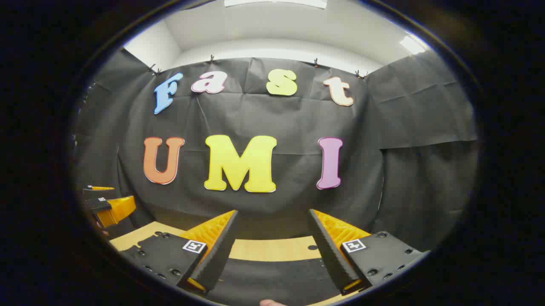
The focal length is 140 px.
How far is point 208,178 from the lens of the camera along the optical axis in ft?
2.109

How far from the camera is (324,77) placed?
99.5 centimetres

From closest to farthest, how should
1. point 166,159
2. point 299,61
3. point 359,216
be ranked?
point 166,159, point 359,216, point 299,61

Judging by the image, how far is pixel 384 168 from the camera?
0.781 metres

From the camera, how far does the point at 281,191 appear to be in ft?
2.328

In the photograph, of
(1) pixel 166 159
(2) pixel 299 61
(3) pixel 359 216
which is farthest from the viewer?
(2) pixel 299 61

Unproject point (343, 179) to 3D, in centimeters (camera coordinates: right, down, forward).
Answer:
(44.2, 16.8, 76.9)

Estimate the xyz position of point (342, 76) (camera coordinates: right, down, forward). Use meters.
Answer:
(0.694, -0.918, 1.020)

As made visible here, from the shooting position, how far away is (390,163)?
73.1cm

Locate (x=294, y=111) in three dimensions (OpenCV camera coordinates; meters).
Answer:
(0.135, -0.334, 0.836)

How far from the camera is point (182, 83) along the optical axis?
0.633 m

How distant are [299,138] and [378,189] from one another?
0.726 metres

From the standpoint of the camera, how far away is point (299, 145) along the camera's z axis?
774mm

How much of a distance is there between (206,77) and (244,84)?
0.939ft

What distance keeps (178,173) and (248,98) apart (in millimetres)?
627

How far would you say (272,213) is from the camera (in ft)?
2.236

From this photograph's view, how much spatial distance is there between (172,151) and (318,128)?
86.4cm

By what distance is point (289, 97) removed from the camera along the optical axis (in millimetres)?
856

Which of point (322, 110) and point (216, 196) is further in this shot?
point (322, 110)

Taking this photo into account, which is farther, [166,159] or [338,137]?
[338,137]

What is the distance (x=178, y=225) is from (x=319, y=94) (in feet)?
4.580

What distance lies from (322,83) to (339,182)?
2.984 feet

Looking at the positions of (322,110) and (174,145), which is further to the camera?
(322,110)
